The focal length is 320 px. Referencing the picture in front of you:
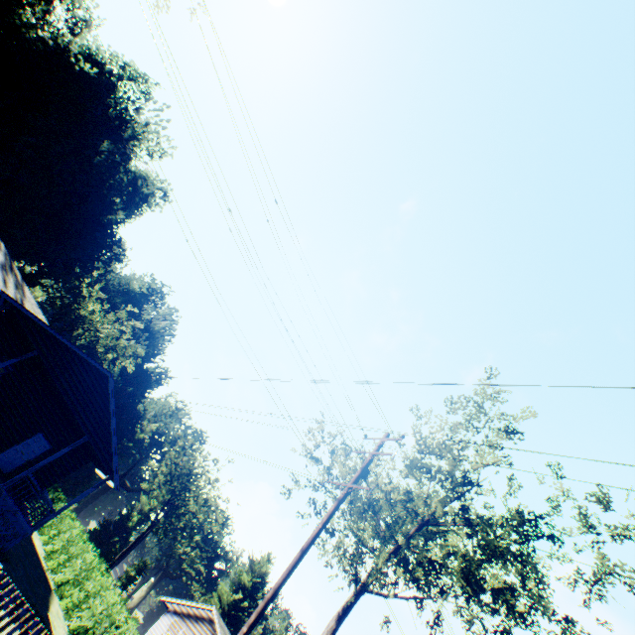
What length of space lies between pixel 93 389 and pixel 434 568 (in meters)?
22.5

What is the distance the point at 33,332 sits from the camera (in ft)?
50.9

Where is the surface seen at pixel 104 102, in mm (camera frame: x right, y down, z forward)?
(-29787, -30065, 44438)

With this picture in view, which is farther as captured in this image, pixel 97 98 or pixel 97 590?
pixel 97 98

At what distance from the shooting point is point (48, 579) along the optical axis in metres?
19.4

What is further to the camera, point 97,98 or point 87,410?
point 97,98

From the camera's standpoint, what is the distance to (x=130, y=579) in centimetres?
5372

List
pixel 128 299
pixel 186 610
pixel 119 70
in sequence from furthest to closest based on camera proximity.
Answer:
pixel 128 299, pixel 119 70, pixel 186 610

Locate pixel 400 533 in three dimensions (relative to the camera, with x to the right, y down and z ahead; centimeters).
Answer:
(399, 1040, 1530)

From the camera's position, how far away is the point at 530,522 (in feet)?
53.1

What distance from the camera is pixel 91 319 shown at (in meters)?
42.9

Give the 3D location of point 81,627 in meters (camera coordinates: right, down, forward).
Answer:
(-12.90, 16.97, 17.38)

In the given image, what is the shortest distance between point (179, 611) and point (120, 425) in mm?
40390

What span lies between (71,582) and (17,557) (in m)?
5.84

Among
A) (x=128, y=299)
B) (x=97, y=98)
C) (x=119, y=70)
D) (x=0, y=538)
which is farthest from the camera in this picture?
(x=128, y=299)

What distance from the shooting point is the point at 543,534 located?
51.1ft

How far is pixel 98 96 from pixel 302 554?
56814 mm

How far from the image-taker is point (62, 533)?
25219mm

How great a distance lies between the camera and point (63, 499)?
101 feet

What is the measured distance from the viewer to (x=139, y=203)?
182 ft

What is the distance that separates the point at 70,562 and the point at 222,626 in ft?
43.7

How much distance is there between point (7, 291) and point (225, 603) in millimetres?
67881

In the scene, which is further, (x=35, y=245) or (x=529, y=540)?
(x=35, y=245)
